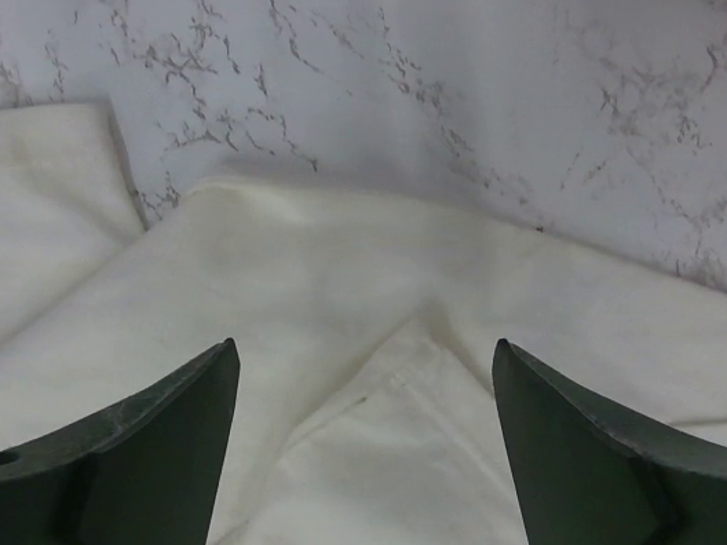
distance gripper fingertips→the cloth at 365,304? No need to be exact.
0.06m
